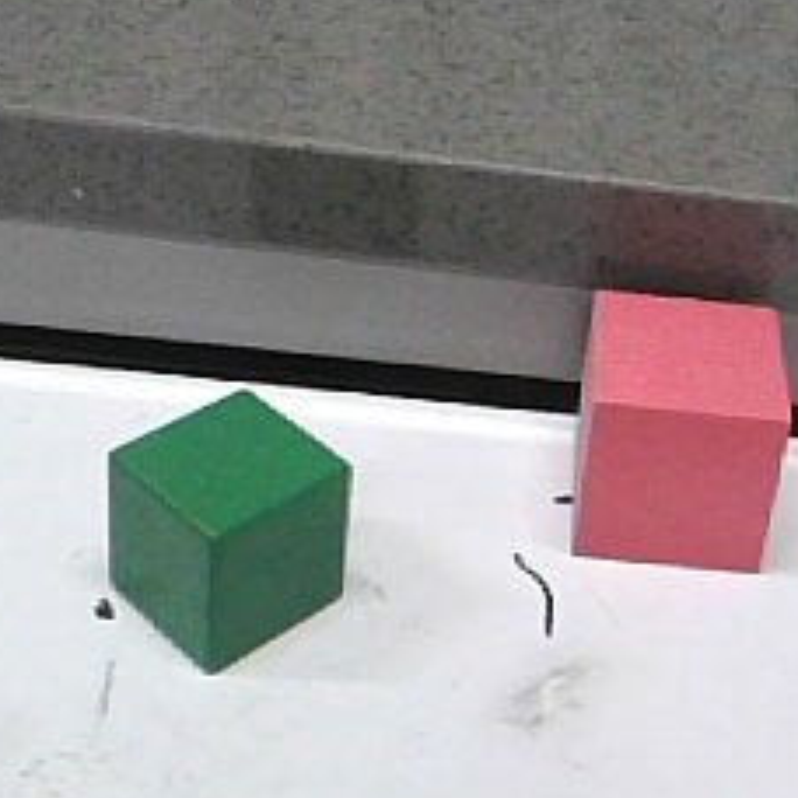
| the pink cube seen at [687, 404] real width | 6 cm. |
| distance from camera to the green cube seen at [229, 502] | 46 cm. |
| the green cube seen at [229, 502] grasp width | 7 cm. |
